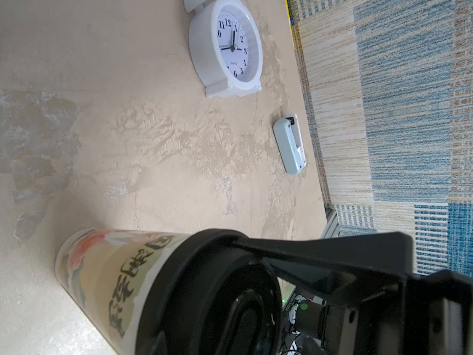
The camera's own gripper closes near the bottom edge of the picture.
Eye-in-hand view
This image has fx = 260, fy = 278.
How much left-right adjustment before the fingers are lined up with the clock at (225,45)? Reply in plain English. -> I'd say 8 millimetres to the left.
The clock at (225,45) relative to the end effector axis, up/down, as seen from the wrist camera? Reply in plain English. -> About 111 millimetres up.
Along the direction of approach, how far does the clock at (225,45) lie ahead of the tips? Reply in plain English. -> 301 millimetres from the fingertips.
